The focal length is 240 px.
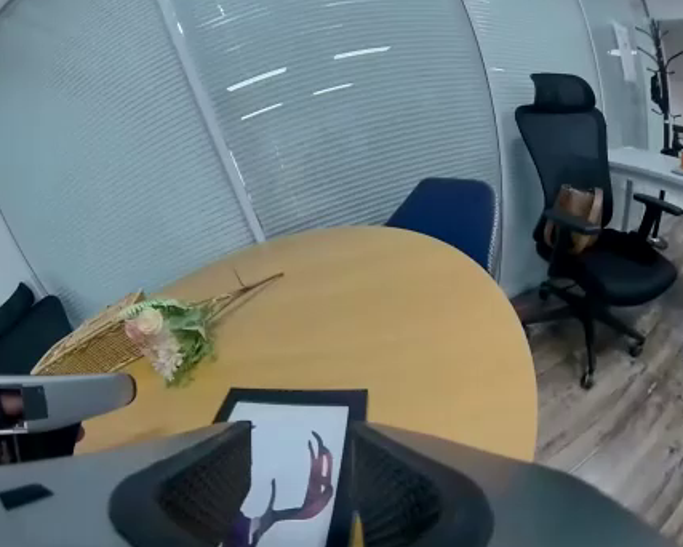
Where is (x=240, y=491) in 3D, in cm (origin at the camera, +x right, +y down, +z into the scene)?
(-4.3, 10.0, 7.8)

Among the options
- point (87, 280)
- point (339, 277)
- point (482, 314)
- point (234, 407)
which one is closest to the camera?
point (234, 407)

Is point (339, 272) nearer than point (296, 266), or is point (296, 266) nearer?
point (339, 272)

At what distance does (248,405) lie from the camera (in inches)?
8.17

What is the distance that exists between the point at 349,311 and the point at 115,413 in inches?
15.15

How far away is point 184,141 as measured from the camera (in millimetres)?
643

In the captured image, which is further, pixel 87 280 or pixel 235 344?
pixel 87 280

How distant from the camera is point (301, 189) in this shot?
0.81 meters

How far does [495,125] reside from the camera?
88.9 centimetres

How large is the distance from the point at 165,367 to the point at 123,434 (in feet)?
0.36

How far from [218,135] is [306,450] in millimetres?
861

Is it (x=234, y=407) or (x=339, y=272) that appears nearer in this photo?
(x=234, y=407)

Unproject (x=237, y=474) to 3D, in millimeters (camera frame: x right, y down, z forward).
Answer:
(-43, 88, 78)

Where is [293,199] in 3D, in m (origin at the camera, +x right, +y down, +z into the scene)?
(-0.162, -0.261, 0.817)

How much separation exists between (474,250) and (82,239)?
128.5 cm

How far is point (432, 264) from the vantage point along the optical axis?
15.47 inches

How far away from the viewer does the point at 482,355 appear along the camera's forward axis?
0.701 feet

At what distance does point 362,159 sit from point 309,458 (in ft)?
2.85

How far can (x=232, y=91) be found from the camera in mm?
630

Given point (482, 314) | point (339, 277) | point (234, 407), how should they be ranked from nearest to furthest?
point (234, 407) → point (482, 314) → point (339, 277)

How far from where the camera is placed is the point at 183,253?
0.77 metres

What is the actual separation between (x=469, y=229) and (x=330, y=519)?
0.58 m

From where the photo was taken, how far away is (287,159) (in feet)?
2.50
